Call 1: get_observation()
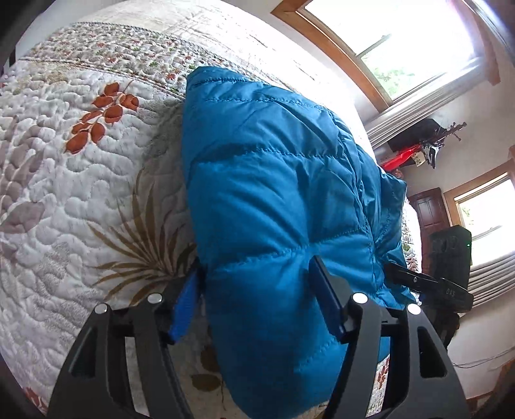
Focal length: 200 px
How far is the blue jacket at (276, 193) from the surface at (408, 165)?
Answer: Straight line: 2.752 metres.
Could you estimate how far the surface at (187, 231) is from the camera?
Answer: 0.157 metres from the camera.
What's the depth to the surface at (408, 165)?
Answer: The surface at (408, 165) sits about 1.987 metres away.
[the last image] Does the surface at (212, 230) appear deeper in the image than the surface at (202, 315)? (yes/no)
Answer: no
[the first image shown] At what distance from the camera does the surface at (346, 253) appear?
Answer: Depth: 0.135 metres.
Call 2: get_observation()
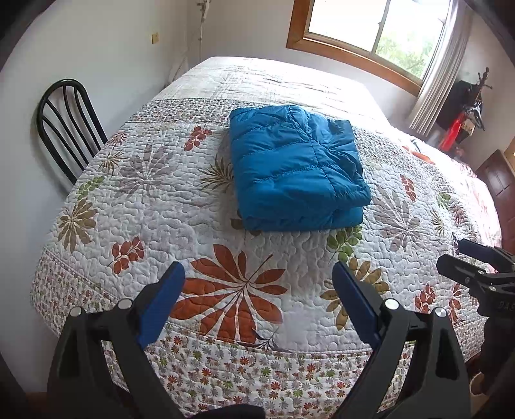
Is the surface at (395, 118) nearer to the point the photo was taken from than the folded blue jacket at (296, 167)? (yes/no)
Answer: no
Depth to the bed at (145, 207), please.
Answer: I'd estimate 0.344 metres.
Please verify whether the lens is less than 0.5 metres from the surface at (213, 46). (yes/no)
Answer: no
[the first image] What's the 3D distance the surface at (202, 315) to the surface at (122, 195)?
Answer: Approximately 0.115 metres.
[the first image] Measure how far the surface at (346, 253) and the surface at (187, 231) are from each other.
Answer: That's roughly 0.127 metres.
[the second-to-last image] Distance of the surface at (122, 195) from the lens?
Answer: That's 0.132 metres.
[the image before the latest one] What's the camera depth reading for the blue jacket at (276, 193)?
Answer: Around 0.121 metres.
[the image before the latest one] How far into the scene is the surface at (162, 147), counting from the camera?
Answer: It's about 0.166 metres away.
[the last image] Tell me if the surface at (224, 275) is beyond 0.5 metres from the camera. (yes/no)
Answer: no
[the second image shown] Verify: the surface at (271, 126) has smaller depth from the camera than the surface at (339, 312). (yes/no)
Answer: no
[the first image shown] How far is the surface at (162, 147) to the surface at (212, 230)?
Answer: Looks like 0.112 metres.
